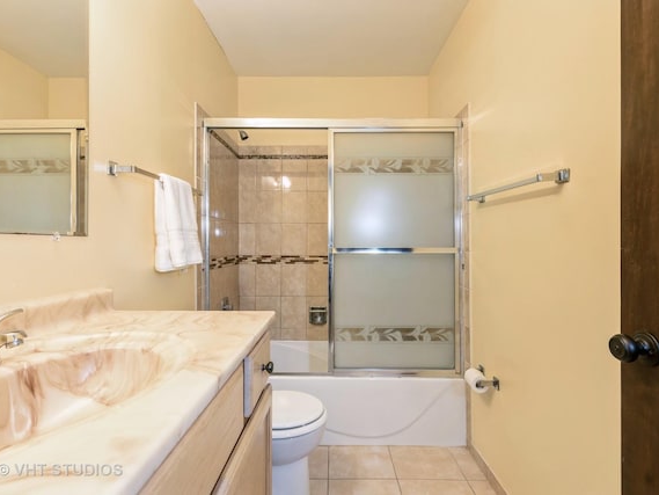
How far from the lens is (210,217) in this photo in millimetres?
2178

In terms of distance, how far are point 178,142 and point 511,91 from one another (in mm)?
1560

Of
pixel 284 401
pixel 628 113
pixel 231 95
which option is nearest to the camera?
pixel 628 113

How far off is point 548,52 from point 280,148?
2.13m

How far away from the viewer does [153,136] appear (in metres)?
1.46

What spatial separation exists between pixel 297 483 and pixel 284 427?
0.97 feet

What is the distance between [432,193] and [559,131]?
93 cm

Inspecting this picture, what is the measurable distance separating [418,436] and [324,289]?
1.36 m

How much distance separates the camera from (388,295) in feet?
6.68

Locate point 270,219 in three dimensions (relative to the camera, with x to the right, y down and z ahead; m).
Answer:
(-0.52, -0.24, 2.94)

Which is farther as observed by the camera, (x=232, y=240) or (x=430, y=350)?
(x=232, y=240)

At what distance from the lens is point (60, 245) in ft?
3.14

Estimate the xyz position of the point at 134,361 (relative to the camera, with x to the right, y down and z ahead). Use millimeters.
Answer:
(-435, 254, 754)

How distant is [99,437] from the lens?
0.38 meters

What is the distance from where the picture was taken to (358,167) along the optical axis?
6.62 ft

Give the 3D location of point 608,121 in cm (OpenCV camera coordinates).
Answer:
(73, -33, 90)

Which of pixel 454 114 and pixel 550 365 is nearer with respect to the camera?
pixel 550 365

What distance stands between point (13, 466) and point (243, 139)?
281 cm

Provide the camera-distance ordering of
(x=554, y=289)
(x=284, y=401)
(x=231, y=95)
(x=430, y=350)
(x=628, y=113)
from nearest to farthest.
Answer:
(x=628, y=113)
(x=554, y=289)
(x=284, y=401)
(x=430, y=350)
(x=231, y=95)

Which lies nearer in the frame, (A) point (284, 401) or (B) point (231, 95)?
(A) point (284, 401)

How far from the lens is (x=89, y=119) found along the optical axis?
1.04 metres

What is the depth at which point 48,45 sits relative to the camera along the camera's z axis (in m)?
0.90

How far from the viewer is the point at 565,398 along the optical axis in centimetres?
108
